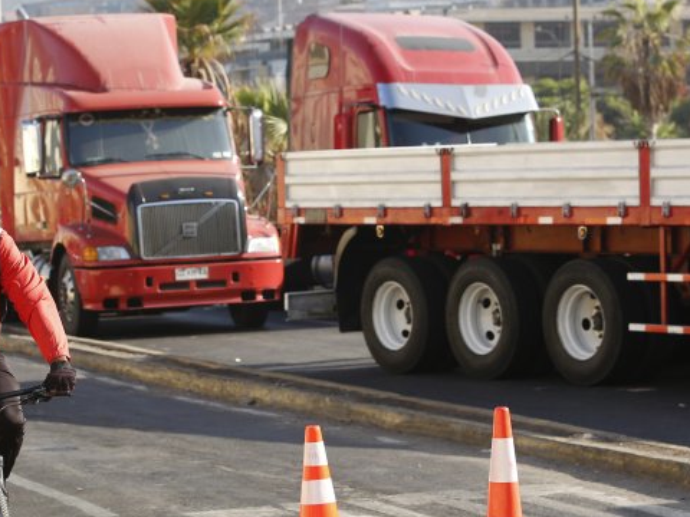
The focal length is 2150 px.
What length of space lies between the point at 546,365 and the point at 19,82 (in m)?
10.9

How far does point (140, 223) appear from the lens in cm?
2416

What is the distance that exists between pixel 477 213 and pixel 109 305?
722 cm

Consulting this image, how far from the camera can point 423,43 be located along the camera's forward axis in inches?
966

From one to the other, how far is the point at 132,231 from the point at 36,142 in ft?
7.27

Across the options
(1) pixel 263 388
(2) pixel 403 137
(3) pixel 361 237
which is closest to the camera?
(1) pixel 263 388

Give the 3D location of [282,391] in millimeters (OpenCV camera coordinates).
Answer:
(-478, 1017, 16447)

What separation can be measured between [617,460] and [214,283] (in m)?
12.4

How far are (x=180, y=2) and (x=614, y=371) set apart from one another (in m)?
30.2

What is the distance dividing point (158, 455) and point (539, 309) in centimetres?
510

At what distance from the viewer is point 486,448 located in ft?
44.9

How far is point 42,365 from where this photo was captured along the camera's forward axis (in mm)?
20948

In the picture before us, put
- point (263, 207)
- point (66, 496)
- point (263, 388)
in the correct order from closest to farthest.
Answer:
1. point (66, 496)
2. point (263, 388)
3. point (263, 207)

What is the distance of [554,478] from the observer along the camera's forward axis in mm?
12316

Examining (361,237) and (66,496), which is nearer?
(66,496)

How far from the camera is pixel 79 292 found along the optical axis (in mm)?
24212

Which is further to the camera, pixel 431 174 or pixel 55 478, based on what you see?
pixel 431 174

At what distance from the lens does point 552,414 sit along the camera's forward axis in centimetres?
1535

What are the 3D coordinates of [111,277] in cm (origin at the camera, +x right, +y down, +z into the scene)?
(-261, 22, 2398)

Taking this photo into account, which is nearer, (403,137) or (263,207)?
(403,137)

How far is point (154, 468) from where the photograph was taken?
1305 centimetres

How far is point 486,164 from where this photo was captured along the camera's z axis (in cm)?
1786

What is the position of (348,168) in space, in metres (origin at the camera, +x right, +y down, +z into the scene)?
(0.03, -0.81, 19.46)
